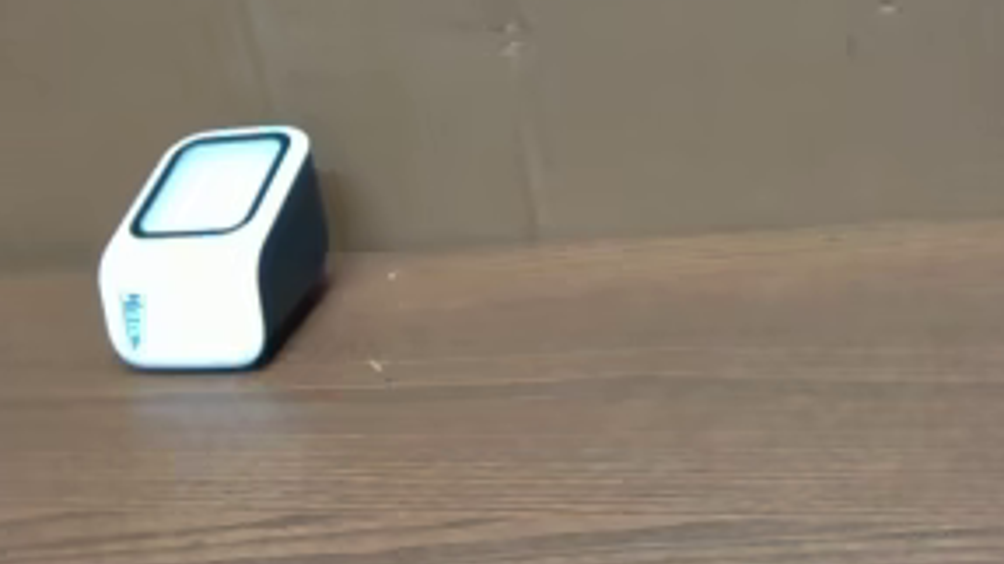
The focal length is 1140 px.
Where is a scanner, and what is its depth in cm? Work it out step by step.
Position in the image: (215, 246)
Endpoints: (106, 250), (330, 250)
Span in pixels = 330 - 106 = 224 px
Physical span ~ 11.6 cm
Depth = focal length * physical span / span in pixels = 1140 * 11.6 / 224 = 59.0 cm
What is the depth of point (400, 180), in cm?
67.1
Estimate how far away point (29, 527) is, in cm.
47.3
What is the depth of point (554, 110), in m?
0.626
